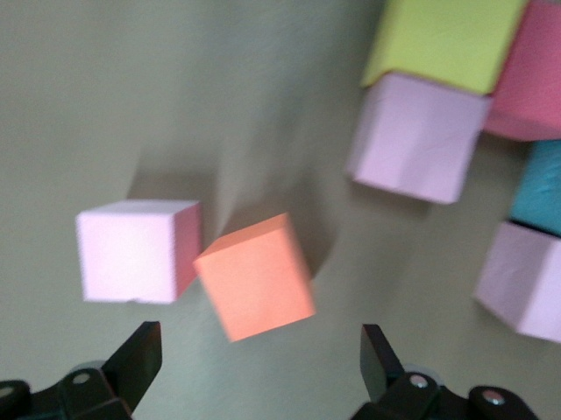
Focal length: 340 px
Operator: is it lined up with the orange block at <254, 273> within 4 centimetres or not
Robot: yes
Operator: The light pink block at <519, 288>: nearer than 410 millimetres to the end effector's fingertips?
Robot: yes
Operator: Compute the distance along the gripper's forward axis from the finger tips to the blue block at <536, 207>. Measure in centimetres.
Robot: Approximately 7.5 centimetres.
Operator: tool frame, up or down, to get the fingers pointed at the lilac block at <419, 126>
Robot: The gripper should go up.
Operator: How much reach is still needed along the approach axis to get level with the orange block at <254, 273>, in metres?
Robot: Approximately 0.056 metres.
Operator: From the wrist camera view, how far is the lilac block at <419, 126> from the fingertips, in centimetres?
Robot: 14.7 centimetres, roughly.
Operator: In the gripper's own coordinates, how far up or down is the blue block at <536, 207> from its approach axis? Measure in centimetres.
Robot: Move the gripper 6.0 centimetres up.
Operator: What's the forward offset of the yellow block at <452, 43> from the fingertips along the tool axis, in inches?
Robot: Something like 1.5 inches.
